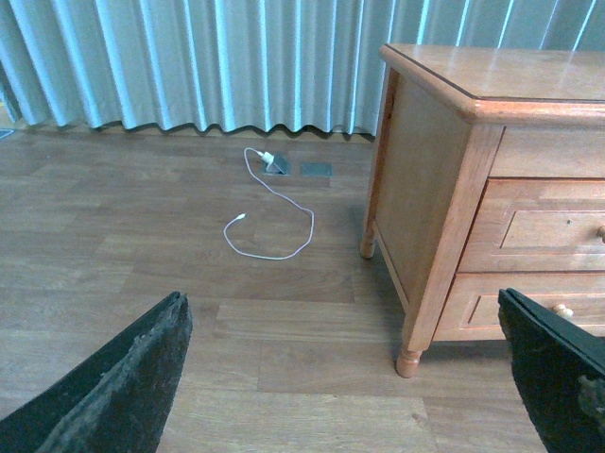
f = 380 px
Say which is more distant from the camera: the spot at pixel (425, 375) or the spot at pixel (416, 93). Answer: the spot at pixel (425, 375)
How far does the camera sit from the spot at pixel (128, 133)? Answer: 182.3 centimeters
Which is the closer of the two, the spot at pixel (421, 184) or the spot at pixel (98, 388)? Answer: the spot at pixel (98, 388)
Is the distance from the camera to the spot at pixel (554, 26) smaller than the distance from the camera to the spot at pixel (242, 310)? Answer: no
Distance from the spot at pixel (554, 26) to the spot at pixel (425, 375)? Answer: 164.0 centimeters
